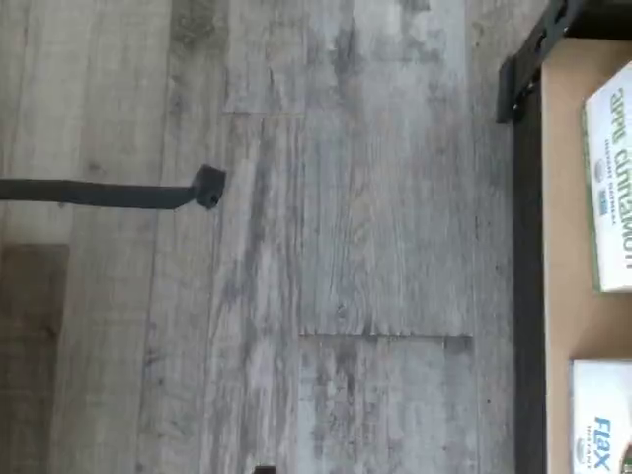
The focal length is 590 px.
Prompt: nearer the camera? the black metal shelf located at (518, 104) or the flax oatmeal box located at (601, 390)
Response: flax oatmeal box

